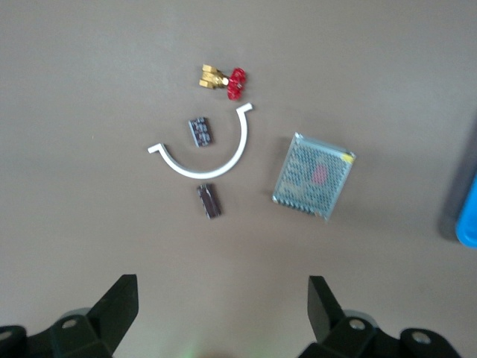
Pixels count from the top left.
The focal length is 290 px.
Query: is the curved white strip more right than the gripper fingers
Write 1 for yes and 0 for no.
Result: 0
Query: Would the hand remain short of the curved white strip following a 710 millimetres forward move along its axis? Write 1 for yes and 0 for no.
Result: 0
